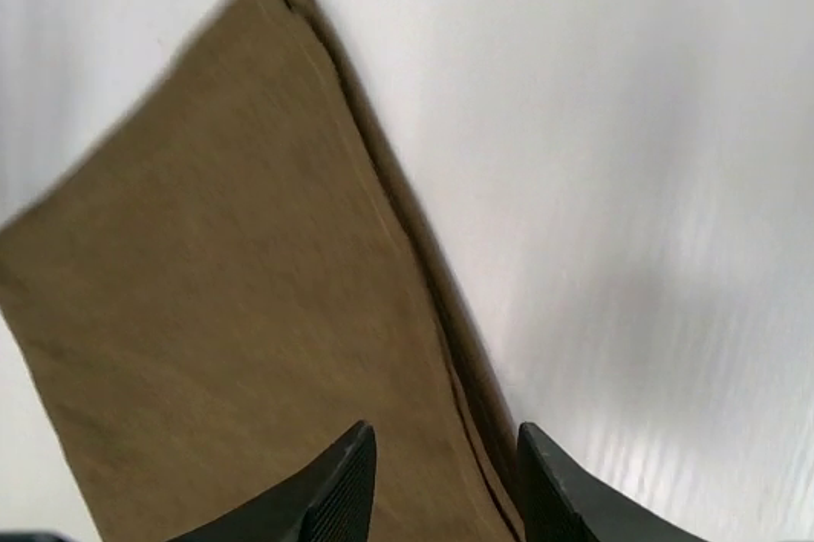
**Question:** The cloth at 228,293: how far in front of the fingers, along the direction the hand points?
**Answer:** 0.112 m

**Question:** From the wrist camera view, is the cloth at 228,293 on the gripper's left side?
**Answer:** Yes

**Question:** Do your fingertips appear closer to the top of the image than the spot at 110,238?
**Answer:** No

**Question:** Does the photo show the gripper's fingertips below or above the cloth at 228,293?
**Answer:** Below

